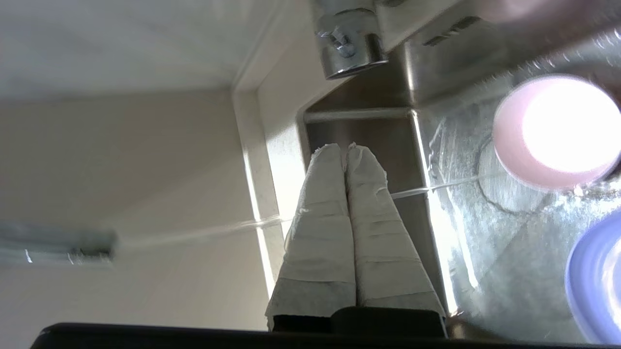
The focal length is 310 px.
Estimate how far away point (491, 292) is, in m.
0.47
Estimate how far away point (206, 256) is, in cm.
61.6
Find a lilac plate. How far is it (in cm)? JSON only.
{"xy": [598, 276], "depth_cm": 33.2}
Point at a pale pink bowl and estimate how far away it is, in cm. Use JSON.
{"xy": [553, 131], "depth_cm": 35.2}
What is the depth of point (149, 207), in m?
0.58
